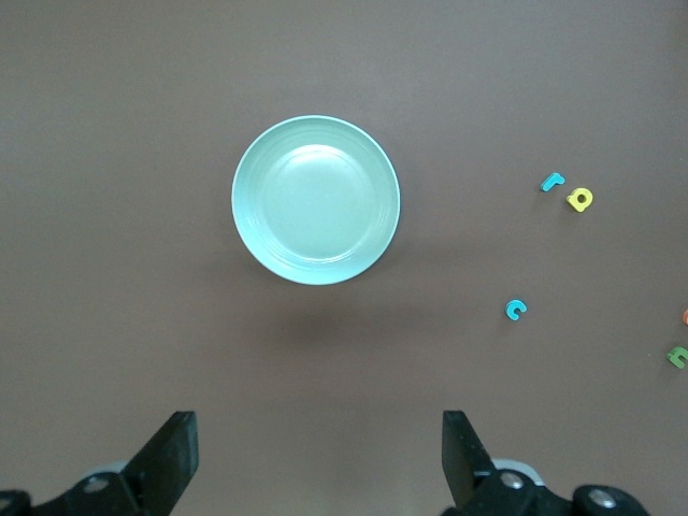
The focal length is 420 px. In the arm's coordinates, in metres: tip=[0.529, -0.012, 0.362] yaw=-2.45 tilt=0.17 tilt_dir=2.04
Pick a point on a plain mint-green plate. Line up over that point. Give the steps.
Plain mint-green plate: pixel (316, 187)
Spot straight below the gripper: (350, 238)
Error right in the image: about -0.040 m
Error up in the image: about 0.062 m
Image right, in the arm's axes = (cos(yaw), sin(yaw)) = (cos(-2.45), sin(-2.45)) = (-0.770, -0.638)
Image up, in the arm's axes = (-sin(yaw), cos(yaw)) = (0.638, -0.770)
Move = error right * image right + error up * image up = -0.040 * (-0.770, -0.638) + 0.062 * (0.638, -0.770) = (0.070, -0.022) m
Goal = tip + move = (0.529, -0.012) + (0.070, -0.022) = (0.599, -0.034) m
Distance to move = sqrt(0.070^2 + (-0.022)^2) = 0.073 m
Lined up to begin with (within 0.02 m)? 0.073 >= 0.02, so no
